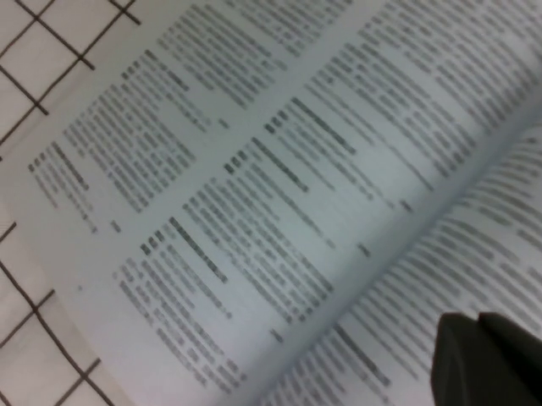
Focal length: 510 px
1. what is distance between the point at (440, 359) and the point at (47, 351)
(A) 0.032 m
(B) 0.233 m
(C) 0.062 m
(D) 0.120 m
B
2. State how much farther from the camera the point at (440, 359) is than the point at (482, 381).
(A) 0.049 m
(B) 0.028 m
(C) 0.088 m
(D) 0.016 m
B
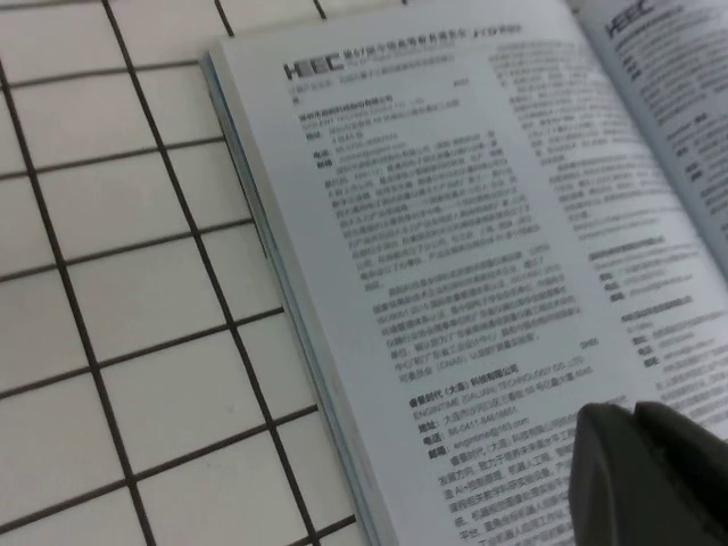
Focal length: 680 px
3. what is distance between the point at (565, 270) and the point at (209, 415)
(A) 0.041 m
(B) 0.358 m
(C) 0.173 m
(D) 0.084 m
C
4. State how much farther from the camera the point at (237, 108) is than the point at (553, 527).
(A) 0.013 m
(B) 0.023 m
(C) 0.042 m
C
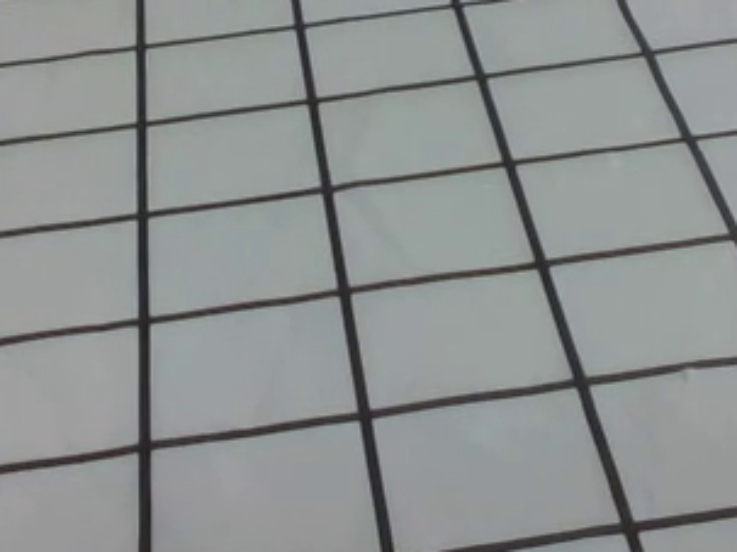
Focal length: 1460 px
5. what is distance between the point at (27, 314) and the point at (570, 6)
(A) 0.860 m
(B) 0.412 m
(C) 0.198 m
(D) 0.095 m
C
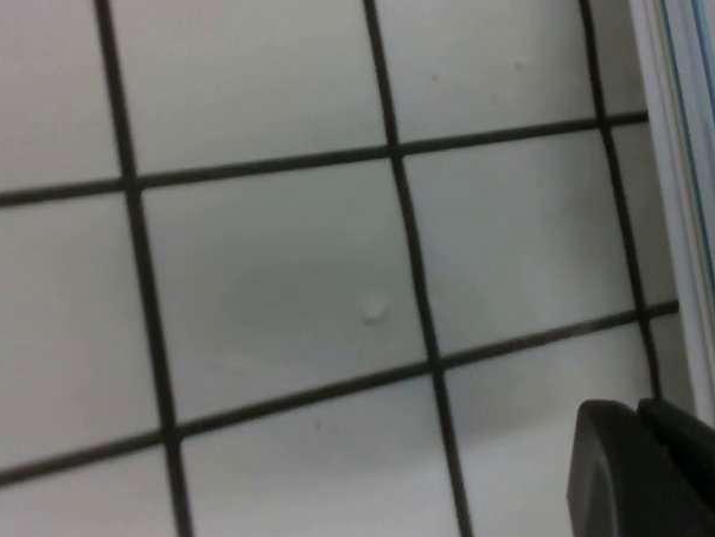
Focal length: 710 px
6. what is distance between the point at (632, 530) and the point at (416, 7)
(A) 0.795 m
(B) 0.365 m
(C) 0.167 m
C
